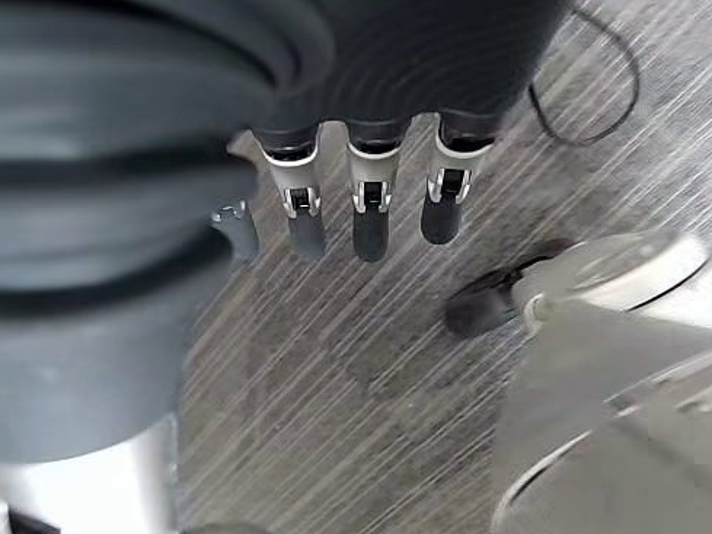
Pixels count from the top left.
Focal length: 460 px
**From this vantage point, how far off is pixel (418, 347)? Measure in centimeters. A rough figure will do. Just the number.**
63

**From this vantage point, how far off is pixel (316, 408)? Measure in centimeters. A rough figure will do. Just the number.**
70

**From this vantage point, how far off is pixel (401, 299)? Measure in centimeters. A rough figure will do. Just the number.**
63

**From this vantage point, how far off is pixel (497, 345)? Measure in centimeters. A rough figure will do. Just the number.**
60

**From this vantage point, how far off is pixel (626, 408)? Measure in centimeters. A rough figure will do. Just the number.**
17

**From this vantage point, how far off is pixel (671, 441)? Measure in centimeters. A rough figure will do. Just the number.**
14

